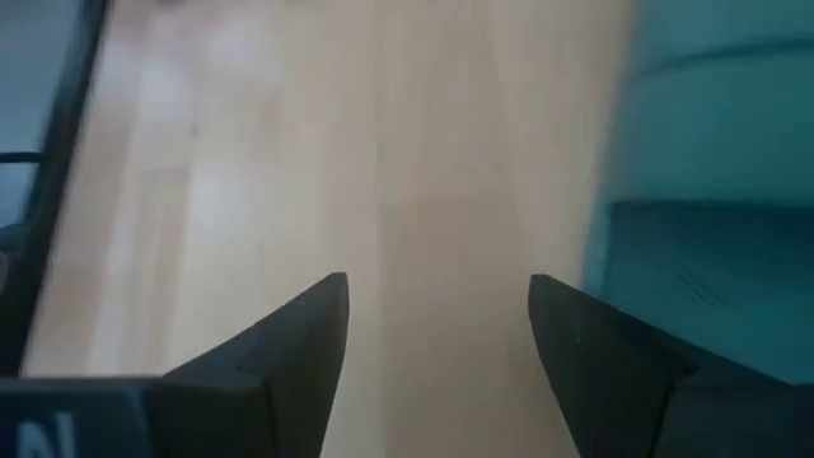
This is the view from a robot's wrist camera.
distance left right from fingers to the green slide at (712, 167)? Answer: right: 7.0 cm
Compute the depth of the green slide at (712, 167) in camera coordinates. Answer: 10.7 cm
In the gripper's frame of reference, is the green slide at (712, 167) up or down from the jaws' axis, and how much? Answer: up: 3.3 cm
